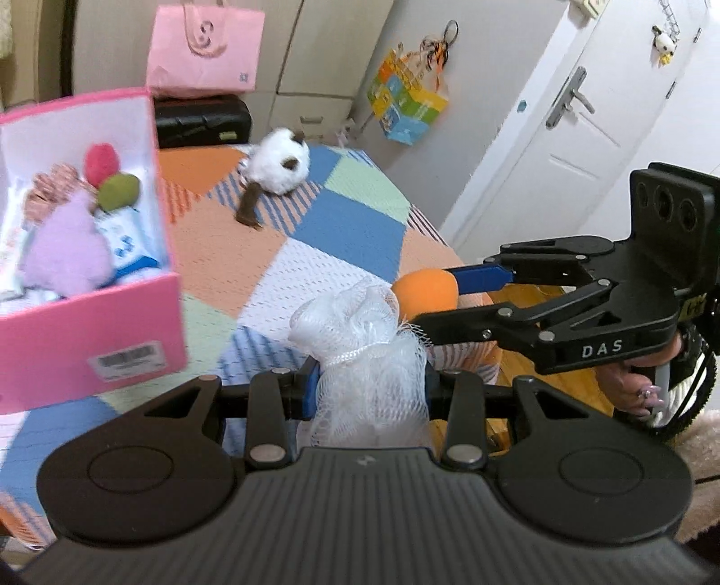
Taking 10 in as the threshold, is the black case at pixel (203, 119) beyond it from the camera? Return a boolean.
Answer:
true
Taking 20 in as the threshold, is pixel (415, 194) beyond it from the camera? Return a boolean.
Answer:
true
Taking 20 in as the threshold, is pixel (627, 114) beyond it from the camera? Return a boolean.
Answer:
true
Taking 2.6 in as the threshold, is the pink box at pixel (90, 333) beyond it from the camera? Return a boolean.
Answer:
true
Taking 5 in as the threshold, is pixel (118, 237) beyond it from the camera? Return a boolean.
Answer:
true
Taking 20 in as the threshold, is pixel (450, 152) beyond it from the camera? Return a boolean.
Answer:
true
